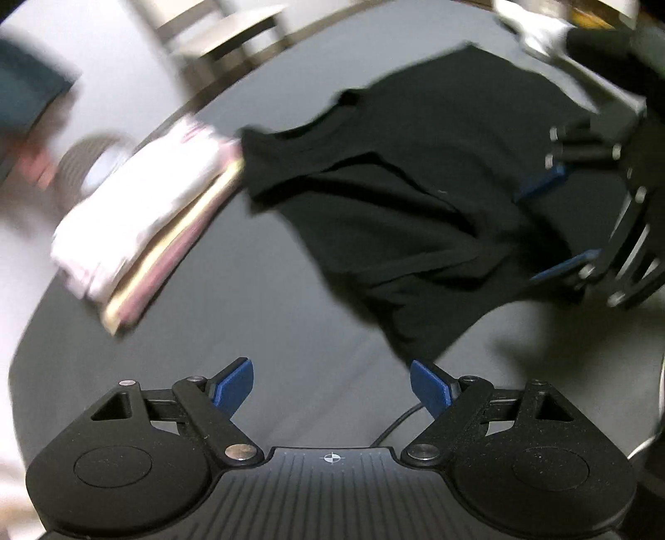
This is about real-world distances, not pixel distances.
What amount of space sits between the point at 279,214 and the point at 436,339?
0.21 meters

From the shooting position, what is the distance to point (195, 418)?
72 mm

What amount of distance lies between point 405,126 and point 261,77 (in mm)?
326

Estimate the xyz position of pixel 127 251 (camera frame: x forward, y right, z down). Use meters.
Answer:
(0.296, -0.226, -0.042)

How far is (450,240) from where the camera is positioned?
0.27 m

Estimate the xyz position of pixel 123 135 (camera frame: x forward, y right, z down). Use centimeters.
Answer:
(118.2, -104.0, -77.6)

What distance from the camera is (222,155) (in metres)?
0.32

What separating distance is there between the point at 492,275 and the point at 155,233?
0.35 meters

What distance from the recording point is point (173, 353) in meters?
0.31

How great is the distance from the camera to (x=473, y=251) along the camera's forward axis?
26.6 cm

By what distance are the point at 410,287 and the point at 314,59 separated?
0.49 m

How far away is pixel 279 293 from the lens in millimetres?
303

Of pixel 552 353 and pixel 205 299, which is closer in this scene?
pixel 552 353

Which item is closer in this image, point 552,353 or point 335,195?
point 552,353

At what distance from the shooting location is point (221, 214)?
0.36 m

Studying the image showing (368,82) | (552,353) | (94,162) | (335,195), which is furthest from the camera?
(94,162)

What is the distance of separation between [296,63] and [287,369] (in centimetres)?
53.7

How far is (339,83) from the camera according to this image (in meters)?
0.42

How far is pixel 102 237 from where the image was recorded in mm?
291

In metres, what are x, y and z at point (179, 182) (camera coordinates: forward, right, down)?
(0.311, -0.170, -0.121)

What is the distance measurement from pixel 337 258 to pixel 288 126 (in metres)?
0.24

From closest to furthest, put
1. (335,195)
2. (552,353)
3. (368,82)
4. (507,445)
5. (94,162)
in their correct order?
(507,445)
(552,353)
(335,195)
(368,82)
(94,162)

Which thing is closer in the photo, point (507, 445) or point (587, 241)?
point (507, 445)
